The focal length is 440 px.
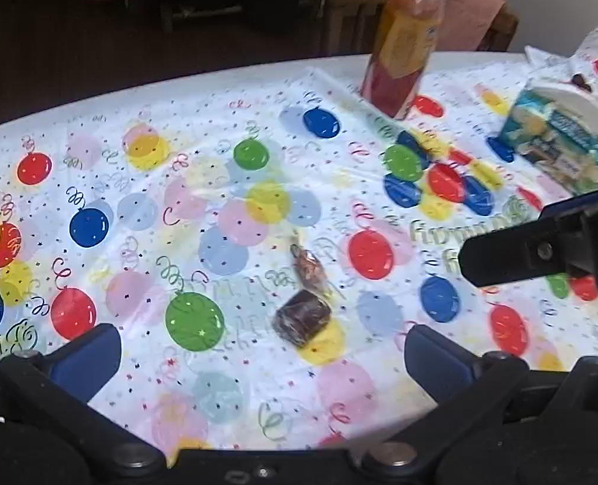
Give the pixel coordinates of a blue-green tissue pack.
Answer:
(558,132)

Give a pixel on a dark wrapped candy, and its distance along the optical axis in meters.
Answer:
[301,317], 0.327 meters

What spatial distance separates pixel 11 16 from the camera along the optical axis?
1.876 meters

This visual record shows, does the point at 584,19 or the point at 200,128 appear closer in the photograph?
the point at 200,128

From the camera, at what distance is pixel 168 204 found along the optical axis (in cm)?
39.8

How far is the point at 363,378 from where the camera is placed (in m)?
0.329

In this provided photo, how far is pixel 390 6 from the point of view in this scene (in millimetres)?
411

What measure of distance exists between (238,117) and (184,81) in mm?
99

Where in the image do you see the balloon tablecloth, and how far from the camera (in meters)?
[157, 202], 0.398 meters

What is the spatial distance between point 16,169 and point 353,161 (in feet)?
1.203

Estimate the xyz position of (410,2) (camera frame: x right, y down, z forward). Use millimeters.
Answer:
(120, -247, 396)

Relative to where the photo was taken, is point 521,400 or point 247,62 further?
point 247,62

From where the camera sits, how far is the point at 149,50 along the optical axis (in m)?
1.721

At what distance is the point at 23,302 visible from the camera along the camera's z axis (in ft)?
1.048

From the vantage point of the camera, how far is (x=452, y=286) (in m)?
0.385

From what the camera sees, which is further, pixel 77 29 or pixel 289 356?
pixel 77 29

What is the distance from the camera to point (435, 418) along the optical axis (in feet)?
0.238

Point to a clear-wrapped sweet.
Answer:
[309, 267]

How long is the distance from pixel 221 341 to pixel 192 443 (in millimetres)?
84

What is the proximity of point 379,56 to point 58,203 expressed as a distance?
375 mm

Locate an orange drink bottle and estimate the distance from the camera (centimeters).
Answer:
(405, 55), 43.6 centimeters

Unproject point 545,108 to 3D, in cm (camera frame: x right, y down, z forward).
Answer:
(30.3, -15.8, 45.6)
